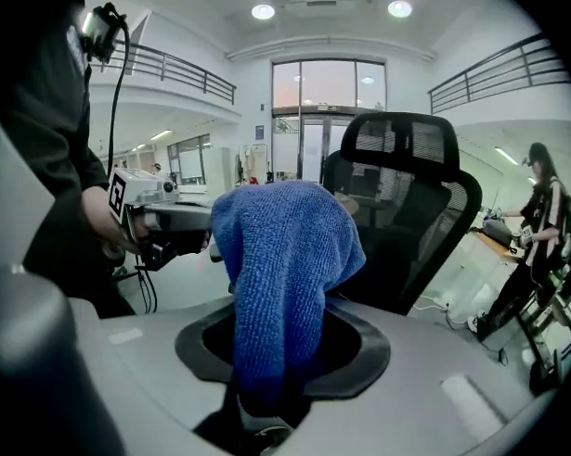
which one closer to camera, the spot at [298, 187] or the spot at [304, 96]?
(1) the spot at [304, 96] (2) the spot at [298, 187]
=> 2
Tell me the distance between the camera and the spot at [269, 154].
(1) 2.5 m (2) 4.1 m
=> 2
Roughly how far is the cloth at [283, 262] from the spot at [269, 154] in the actual scene?
(1) 9.6 m (2) 4.7 m
=> 2
At what distance from the camera does the spot at [399, 171] appear, in m? A rough figure will do.
=> 0.3 m.
How far away from the viewer does the spot at [254, 172] sit?
(1) 4.3 m (2) 6.7 m
=> 1
Report the depth difference of the spot at [364, 107] with respect to the spot at [250, 300].
(1) 4.1 m (2) 1.3 m (3) 2.8 m (4) 1.9 m
=> 3
